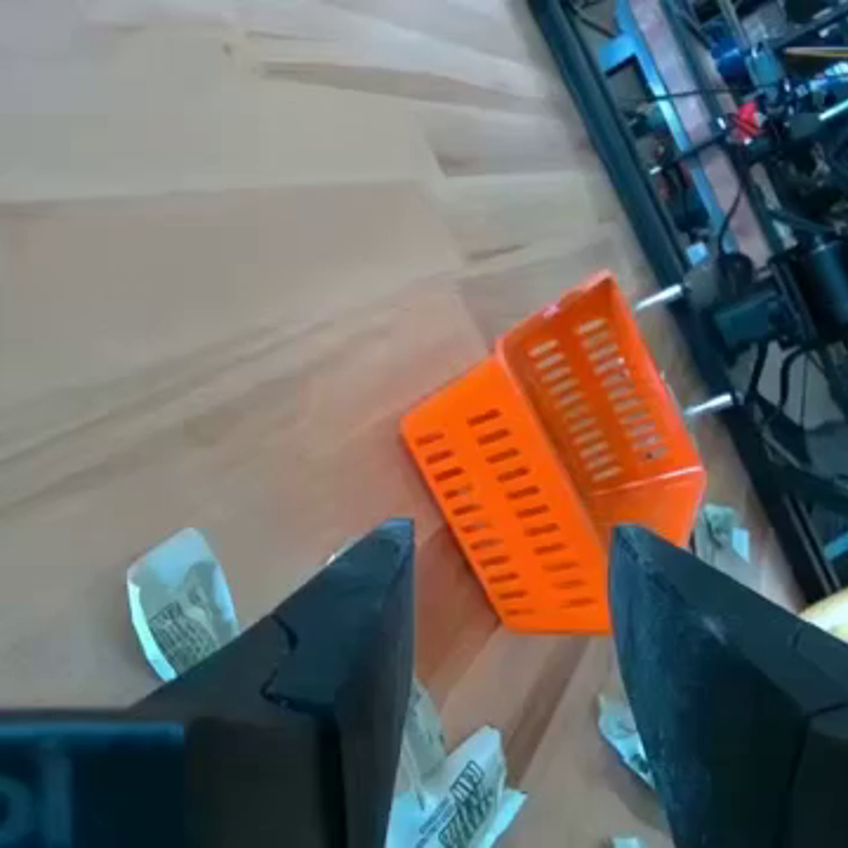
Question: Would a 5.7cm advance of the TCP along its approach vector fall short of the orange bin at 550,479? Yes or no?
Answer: yes

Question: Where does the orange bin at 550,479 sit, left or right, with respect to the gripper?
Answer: right

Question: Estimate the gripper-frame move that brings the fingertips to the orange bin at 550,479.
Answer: 2.0cm to the right, 4.1cm down and 12.6cm forward

